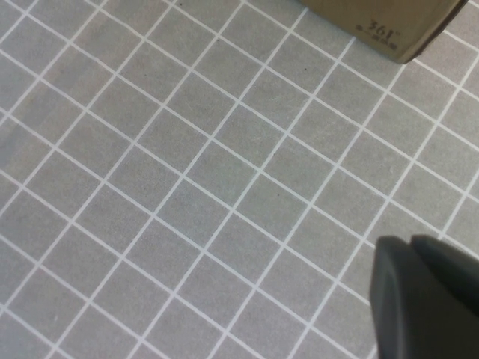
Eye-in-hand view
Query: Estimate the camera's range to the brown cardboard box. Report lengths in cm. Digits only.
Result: 35
